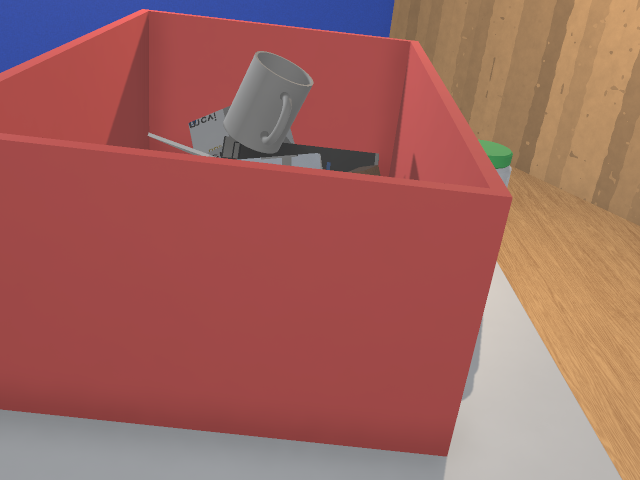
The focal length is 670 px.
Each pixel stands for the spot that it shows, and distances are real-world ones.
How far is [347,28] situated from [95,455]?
4.430 meters

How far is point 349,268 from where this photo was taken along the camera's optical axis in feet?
1.480

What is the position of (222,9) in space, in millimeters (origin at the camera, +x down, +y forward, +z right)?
(-1410, 4076, -597)

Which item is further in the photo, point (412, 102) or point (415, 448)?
point (412, 102)

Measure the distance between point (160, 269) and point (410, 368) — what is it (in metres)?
0.192

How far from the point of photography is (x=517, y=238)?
304.3cm

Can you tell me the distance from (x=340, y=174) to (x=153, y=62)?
2.118 ft

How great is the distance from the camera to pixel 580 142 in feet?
11.712

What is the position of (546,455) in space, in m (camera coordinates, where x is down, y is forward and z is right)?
(0.173, 0.534, 0.182)

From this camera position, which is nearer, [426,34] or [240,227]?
[240,227]

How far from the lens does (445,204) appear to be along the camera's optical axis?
42.9 cm

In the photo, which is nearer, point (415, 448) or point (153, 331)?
point (153, 331)

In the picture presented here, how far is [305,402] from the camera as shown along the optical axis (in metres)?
0.502

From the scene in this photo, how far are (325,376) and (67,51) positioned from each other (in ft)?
1.401

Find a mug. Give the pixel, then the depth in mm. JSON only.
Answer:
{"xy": [267, 102], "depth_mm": 770}

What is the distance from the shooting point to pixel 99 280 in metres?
0.462

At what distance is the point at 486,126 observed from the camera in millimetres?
4129

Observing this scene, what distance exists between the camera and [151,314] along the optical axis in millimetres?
472
